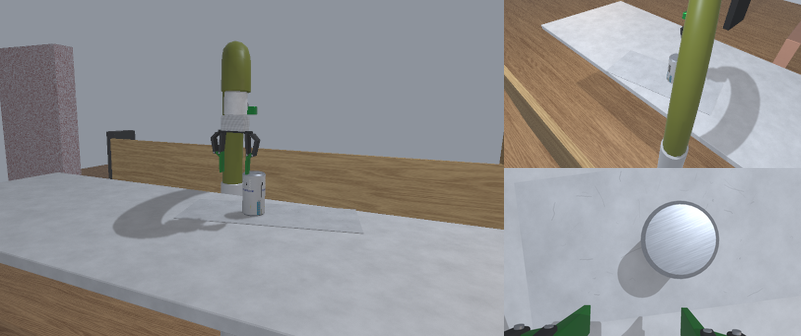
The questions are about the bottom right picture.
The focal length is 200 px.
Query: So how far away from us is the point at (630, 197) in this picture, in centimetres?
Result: approx. 28.5 centimeters
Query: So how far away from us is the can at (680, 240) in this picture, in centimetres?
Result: approx. 16.2 centimeters
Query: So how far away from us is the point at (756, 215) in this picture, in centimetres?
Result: approx. 28.4 centimeters
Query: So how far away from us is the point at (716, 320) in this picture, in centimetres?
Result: approx. 28.6 centimeters
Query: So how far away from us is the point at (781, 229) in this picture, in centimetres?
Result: approx. 28.4 centimeters
